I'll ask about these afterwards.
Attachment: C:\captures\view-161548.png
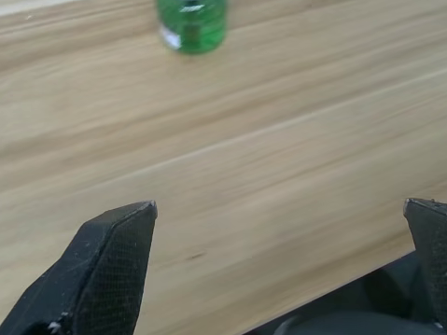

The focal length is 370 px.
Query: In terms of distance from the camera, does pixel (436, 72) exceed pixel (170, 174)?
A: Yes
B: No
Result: A
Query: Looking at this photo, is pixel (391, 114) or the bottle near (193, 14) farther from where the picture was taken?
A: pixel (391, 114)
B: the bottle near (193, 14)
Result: A
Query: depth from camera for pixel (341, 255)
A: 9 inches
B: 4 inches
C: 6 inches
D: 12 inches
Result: A
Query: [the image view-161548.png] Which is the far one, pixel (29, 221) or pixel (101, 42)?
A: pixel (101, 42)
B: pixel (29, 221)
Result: A
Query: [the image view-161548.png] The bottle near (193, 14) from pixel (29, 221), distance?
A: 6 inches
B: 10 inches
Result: A
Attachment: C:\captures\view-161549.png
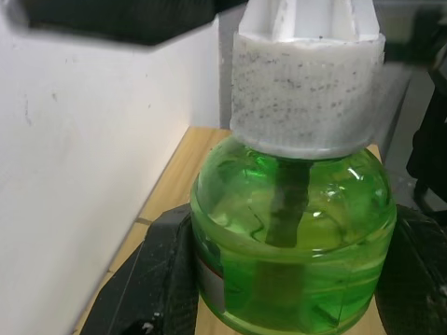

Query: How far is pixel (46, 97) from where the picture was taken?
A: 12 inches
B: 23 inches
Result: A
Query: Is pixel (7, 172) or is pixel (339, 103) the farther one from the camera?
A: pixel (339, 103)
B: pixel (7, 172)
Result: B
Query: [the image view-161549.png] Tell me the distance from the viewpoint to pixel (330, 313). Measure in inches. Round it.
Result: 3 inches
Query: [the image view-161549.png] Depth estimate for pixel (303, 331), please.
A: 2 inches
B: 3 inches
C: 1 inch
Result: B
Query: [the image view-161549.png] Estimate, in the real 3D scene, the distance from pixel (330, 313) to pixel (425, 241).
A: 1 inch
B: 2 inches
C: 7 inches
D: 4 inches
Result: A
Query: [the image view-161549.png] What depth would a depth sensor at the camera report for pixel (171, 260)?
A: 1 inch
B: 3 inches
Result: B
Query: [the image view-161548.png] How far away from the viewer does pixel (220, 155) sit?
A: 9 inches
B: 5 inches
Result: A
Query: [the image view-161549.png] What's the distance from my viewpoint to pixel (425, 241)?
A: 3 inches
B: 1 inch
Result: A
